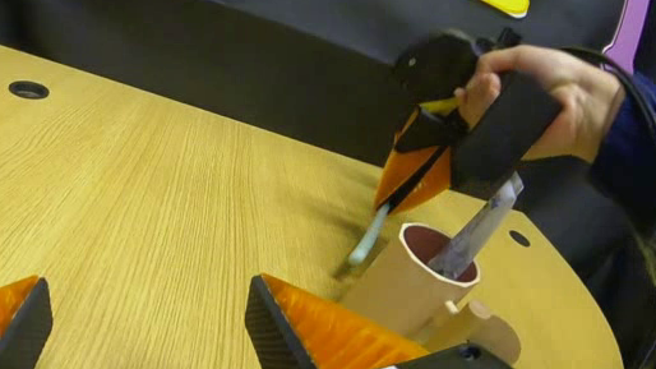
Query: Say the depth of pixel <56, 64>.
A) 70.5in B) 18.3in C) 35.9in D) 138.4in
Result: B)
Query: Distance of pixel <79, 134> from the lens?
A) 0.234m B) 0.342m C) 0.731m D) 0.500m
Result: B)
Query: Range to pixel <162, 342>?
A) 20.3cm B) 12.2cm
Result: A)
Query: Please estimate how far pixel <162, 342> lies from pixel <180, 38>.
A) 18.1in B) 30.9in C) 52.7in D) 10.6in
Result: A)
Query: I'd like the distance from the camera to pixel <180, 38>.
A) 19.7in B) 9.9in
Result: A)
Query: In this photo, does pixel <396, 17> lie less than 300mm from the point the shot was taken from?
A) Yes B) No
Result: B)
